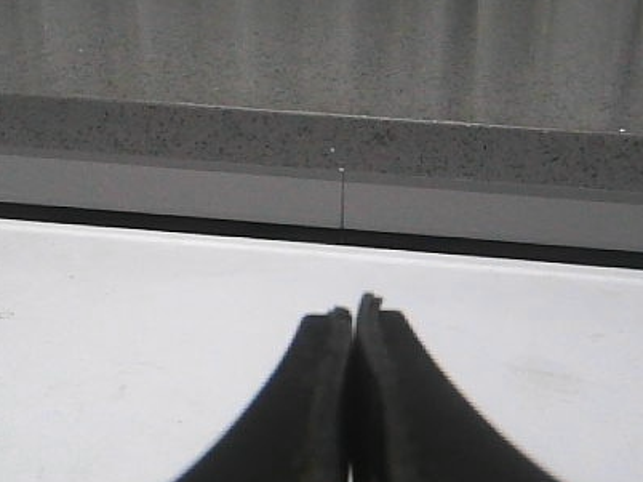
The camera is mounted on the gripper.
depth excess of point <309, 229> over point <559, 453>: 18.7 centimetres
depth excess of point <407, 80> over point <445, 364>: 14.2 centimetres
viewer distance to point <122, 247>: 54.4 centimetres
camera range to point <205, 144>: 52.7 centimetres
point <419, 82> camera depth: 57.3 centimetres
